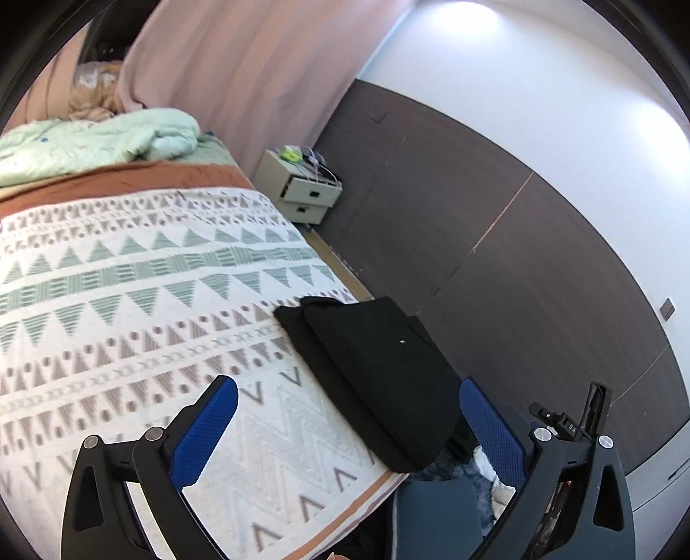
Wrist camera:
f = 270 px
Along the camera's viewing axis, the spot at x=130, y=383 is 26.8 cm out.
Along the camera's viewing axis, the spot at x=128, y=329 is 31.8 cm out.
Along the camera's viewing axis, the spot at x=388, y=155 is 137.7 cm out.
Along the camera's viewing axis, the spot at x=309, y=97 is 127.4 cm out.
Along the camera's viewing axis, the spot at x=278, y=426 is 35.5 cm out.
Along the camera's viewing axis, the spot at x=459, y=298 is 125.8 cm out.
